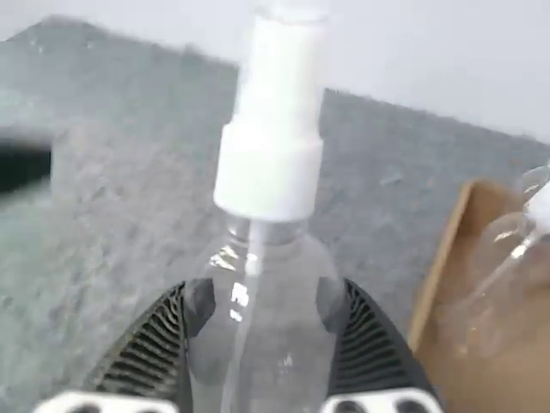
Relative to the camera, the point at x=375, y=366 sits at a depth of 8.8 cm.
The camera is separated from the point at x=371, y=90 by 52.4 cm.
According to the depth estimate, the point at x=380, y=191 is 39.8 cm from the camera.
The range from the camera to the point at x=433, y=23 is 46.4 cm.
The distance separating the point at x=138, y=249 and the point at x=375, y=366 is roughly 26.4 cm.
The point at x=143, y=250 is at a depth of 31.3 cm.
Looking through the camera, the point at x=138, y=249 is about 31.4 cm away.
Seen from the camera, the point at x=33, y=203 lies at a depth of 35.2 cm.
